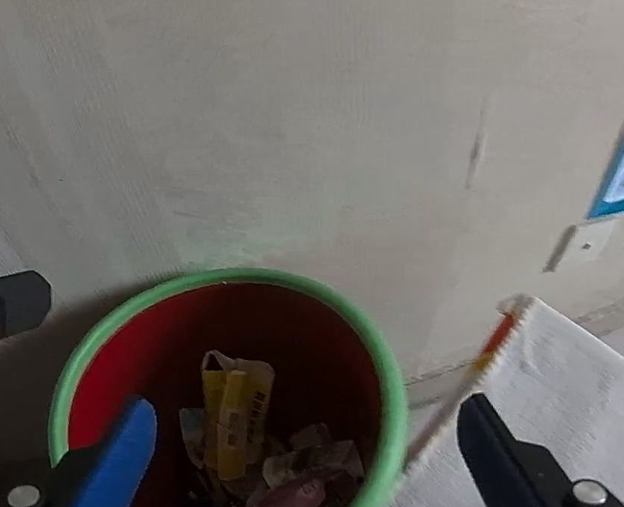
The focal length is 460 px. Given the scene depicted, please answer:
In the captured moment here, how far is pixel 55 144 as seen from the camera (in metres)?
0.257

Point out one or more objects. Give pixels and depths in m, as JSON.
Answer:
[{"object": "white-clothed table", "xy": [573, 409], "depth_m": 0.292}]

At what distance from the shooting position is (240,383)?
386 millimetres

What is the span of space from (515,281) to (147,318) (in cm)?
44.2

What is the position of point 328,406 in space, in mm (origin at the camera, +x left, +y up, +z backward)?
(-16, -145, -424)

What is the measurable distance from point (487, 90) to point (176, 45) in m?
0.224

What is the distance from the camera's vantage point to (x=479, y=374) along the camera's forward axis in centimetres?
31.6

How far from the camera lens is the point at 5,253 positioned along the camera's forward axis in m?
0.304

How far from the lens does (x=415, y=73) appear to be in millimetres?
293

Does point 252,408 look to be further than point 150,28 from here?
Yes

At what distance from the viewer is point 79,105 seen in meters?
0.244

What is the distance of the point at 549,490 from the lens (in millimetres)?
72

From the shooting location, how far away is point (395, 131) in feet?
1.079

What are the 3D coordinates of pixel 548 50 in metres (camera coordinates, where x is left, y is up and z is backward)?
(-0.182, 0.159, -0.298)

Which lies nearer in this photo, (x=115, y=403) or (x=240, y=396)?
(x=115, y=403)

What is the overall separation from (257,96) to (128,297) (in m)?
0.213

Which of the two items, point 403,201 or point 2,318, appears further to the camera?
point 403,201

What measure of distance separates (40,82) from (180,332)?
0.786ft
